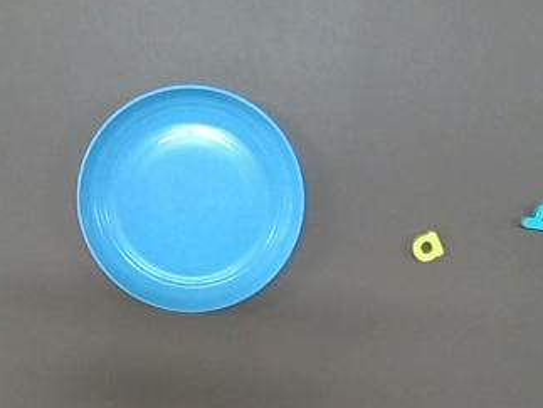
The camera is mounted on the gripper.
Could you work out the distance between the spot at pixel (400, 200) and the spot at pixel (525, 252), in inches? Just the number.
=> 4.9
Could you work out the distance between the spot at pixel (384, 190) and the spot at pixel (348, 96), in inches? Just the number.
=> 3.5
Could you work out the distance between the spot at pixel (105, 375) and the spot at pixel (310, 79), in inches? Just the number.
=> 13.1
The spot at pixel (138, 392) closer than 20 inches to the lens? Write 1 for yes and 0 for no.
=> 0
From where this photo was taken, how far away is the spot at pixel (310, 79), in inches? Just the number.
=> 23.1
